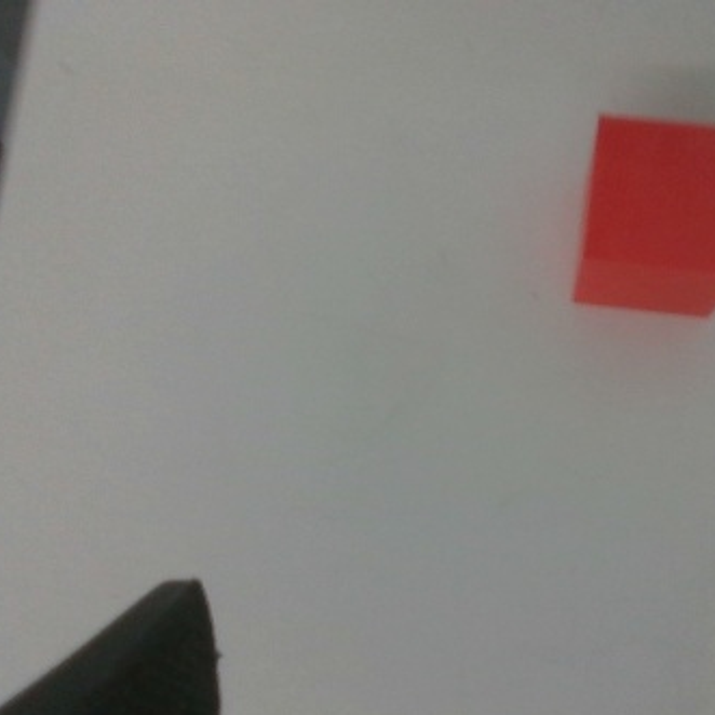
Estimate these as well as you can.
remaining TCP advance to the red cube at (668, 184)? about 213 mm
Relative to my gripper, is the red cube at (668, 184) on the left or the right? right
